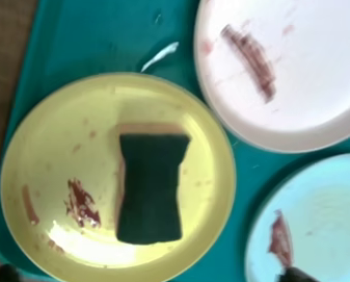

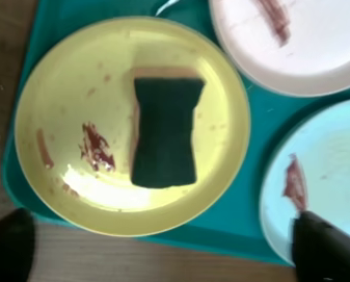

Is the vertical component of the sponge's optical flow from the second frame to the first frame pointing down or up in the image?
down

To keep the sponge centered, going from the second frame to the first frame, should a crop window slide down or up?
down

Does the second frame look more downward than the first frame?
yes

